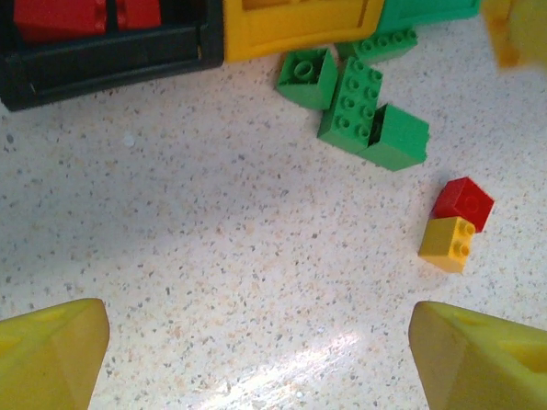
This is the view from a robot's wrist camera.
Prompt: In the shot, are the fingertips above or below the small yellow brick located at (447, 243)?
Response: The fingertips appear below the small yellow brick located at (447, 243) in the shot.

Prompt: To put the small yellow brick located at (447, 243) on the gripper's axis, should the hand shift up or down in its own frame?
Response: To aim directly at the small yellow brick located at (447, 243), the end effector must shift, in its own frame, down.

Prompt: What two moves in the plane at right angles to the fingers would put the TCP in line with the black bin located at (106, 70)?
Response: 8.2 centimetres left and 4.3 centimetres up should do it.

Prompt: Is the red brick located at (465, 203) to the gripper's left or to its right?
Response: Right!

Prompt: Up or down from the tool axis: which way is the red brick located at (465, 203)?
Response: In the gripper's own frame, the vertical direction toward the red brick located at (465, 203) is down.

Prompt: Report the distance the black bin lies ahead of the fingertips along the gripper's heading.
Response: Still 12.9 centimetres.

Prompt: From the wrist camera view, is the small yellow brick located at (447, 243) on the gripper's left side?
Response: no

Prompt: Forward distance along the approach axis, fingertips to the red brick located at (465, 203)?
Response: About 17.1 centimetres.

